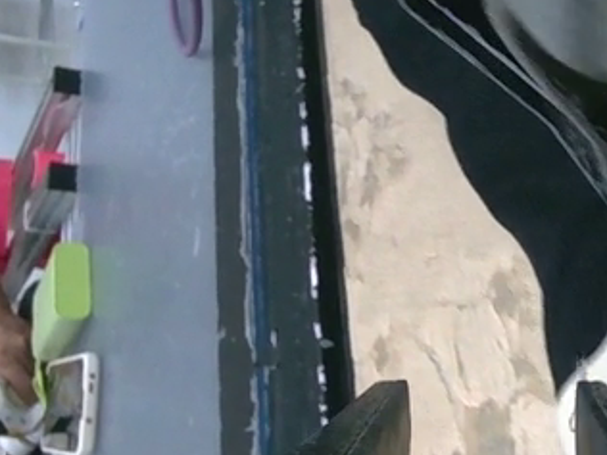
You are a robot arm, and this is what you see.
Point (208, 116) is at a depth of five hundred twenty-seven millimetres.
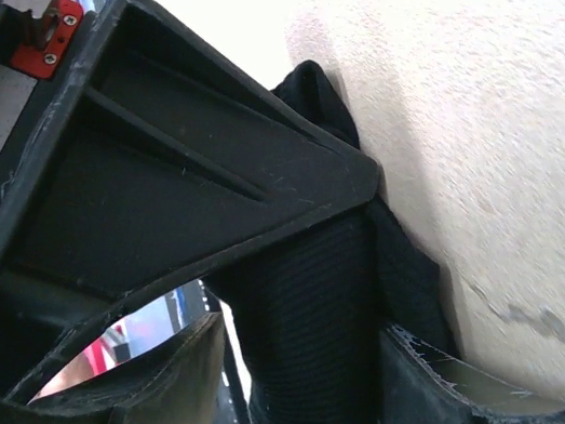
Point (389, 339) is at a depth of one hundred sixteen millimetres.
